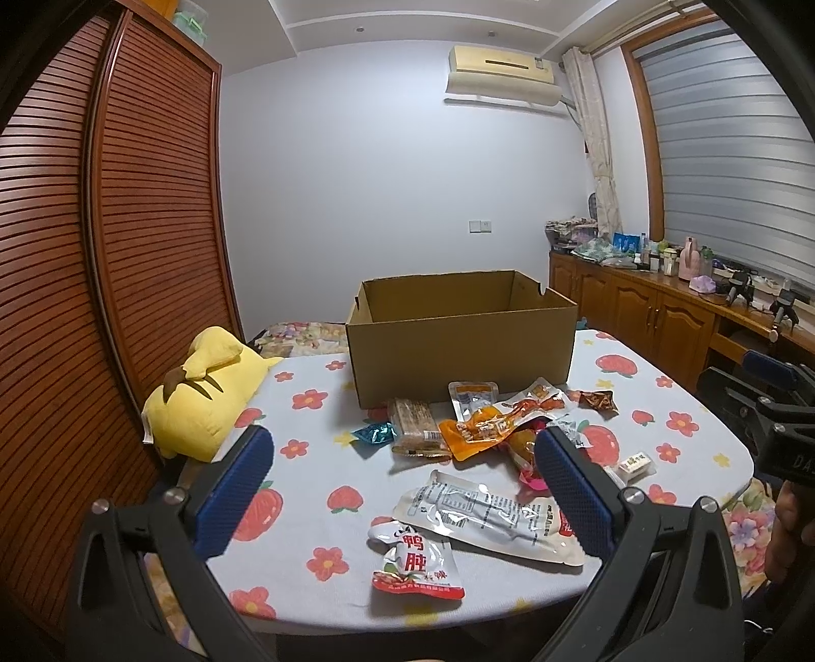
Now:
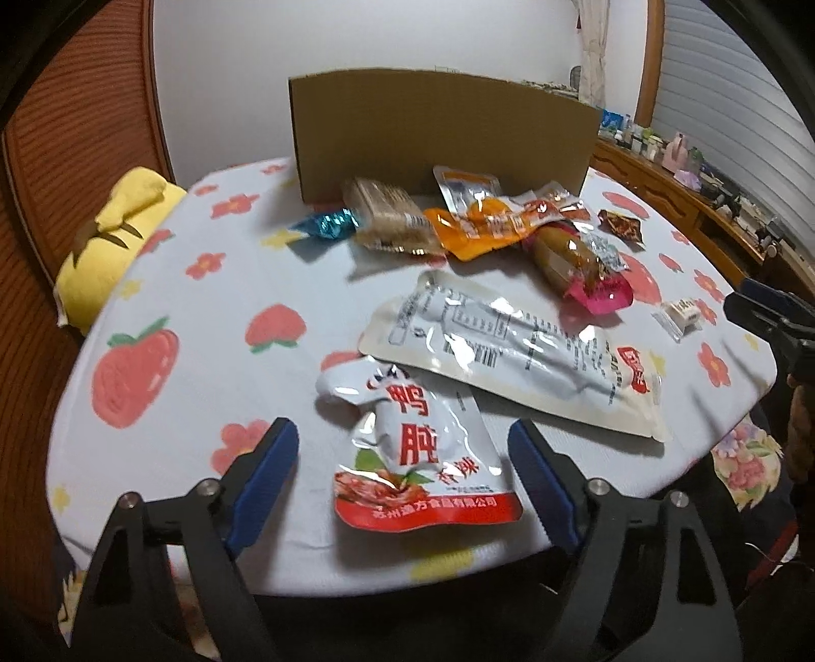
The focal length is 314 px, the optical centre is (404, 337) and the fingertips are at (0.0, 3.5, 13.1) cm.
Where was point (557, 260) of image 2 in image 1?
[518, 458]
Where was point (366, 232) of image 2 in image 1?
[399, 446]
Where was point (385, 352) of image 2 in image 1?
[405, 519]
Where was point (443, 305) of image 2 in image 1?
[438, 494]
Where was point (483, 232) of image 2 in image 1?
[476, 438]
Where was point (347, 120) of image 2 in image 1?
[388, 357]
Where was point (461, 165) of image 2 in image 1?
[471, 376]
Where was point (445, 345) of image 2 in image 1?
[436, 516]
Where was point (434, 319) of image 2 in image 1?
[432, 502]
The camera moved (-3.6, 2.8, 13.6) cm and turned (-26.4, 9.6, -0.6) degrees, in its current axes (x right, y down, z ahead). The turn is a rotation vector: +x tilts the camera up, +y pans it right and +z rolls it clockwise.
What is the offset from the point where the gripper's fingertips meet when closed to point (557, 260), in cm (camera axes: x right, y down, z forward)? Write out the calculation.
In image 1: (518, 458)
Lens distortion: large, but it has little effect on this depth
With the camera's turn undone = (518, 458) rotated by (26.4, -9.6, 0.6) degrees = (455, 306)
Shift in x = 455 - 557 = -102 px
Pixels from centre = 455 - 404 = 51 px
Depth = (focal length · move right - pixels from centre · move ahead) / shift = (314 · (-3.6) - 51 · 13.6) / (-102) = (-1130.4 - 693.6) / (-102) = -1824 / (-102) = 17.9 cm
Right of the camera ≈ 9.8 cm
Down from the camera ≈ -4.9 cm
Offset = (right, down, depth) - fingertips = (9.8, -4.9, 17.9) - (0.0, 3.5, 13.1) = (9.8, -8.4, 4.8) cm
Between the fingers? no
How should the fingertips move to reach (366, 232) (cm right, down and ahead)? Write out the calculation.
In image 1: (399, 446)
Lens distortion: too large to triangulate
Depth ≈ 18.3 cm
Right of the camera ≈ -2.3 cm
Down from the camera ≈ -6.4 cm
Offset = (right, down, depth) - fingertips = (-2.3, -6.4, 18.3) - (0.0, 3.5, 13.1) = (-2.3, -9.9, 5.2) cm
Between the fingers? no
